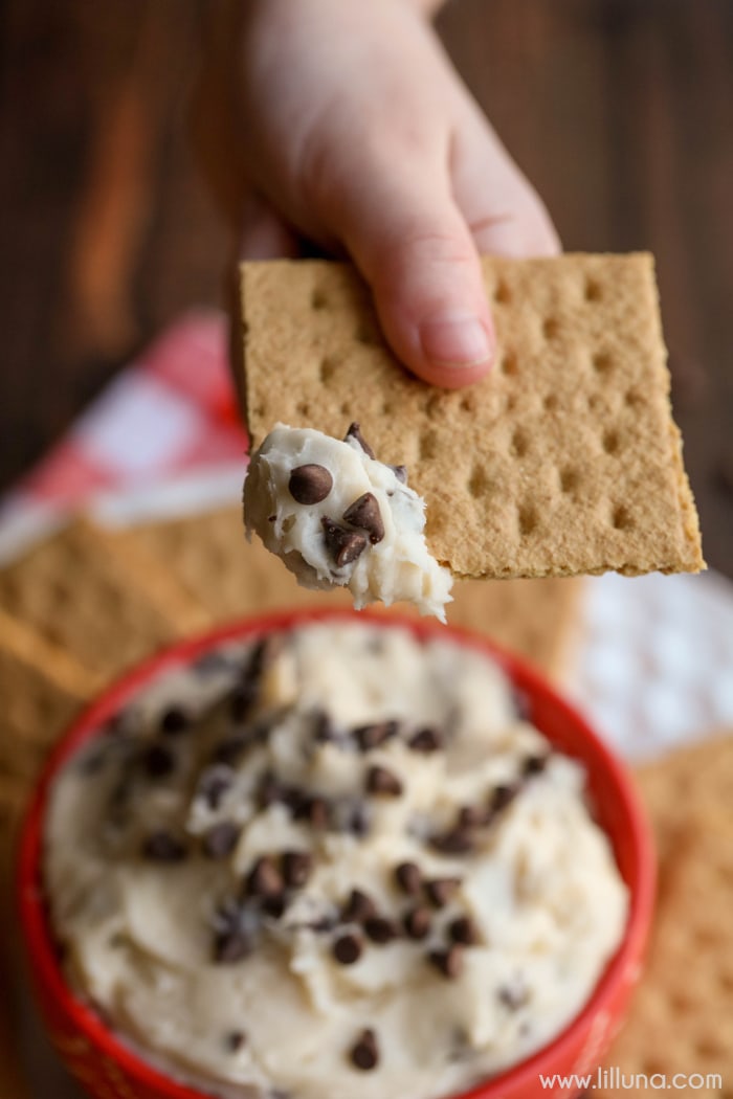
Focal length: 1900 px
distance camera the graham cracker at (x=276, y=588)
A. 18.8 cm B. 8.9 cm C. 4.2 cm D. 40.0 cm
D
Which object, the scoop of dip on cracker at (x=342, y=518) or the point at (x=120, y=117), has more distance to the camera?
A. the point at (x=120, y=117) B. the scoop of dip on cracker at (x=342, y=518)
A
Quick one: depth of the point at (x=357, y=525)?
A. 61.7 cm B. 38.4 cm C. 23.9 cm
C
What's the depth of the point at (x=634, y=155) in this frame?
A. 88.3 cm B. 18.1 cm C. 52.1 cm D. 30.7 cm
C
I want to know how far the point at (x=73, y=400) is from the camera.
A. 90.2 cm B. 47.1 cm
B
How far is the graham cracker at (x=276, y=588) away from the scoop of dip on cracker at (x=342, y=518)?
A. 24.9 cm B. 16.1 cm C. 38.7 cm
B
